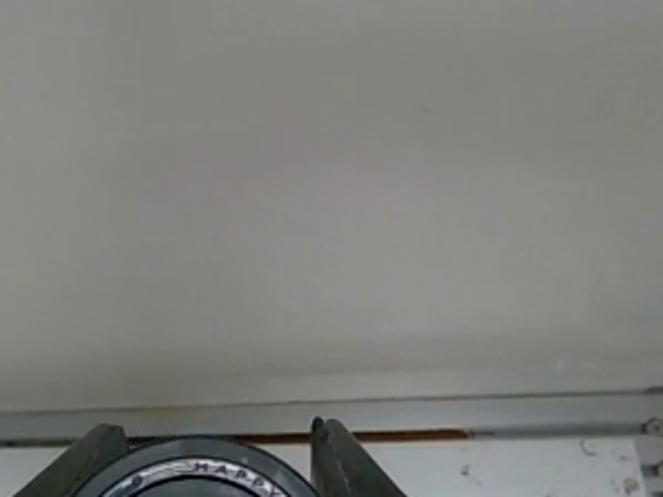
[INFO] sensor-to-surface at 380,14 distance: 329 millimetres
[INFO] sensor-to-surface at 570,7 distance: 336 millimetres
[INFO] the surface at 170,301 z distance from camera: 469 millimetres
[INFO] sensor-to-surface at 117,386 distance: 539 millimetres
